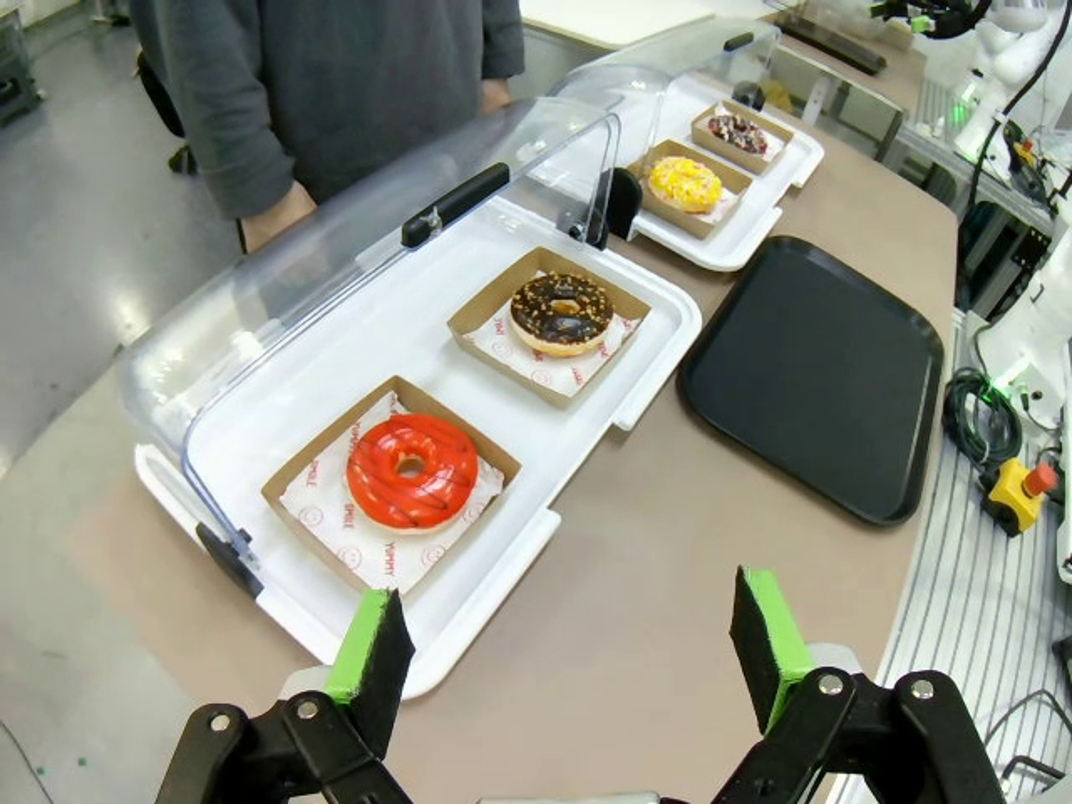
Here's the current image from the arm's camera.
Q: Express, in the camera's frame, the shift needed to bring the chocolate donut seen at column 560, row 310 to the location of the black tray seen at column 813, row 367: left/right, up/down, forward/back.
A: 26.8 cm to the right, 4.6 cm down and 4.4 cm forward.
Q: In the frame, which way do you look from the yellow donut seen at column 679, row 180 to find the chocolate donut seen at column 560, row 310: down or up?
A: Down.
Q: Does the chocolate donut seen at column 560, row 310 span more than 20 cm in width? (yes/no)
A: No.
